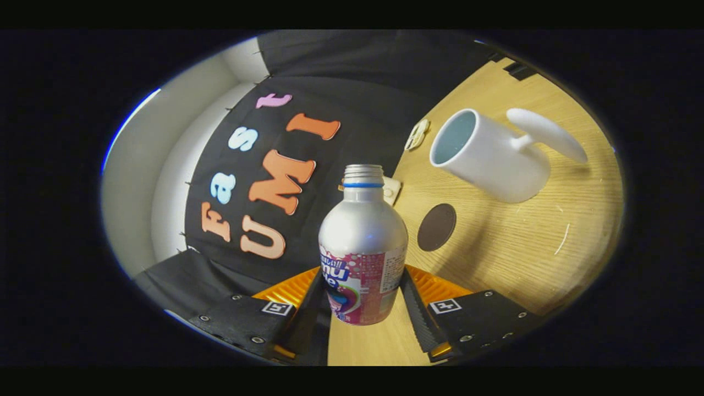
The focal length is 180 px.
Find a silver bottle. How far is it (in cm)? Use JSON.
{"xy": [362, 242], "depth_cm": 10.0}
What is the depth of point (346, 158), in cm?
71.8
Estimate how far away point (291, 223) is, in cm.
75.9
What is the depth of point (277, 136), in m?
0.692
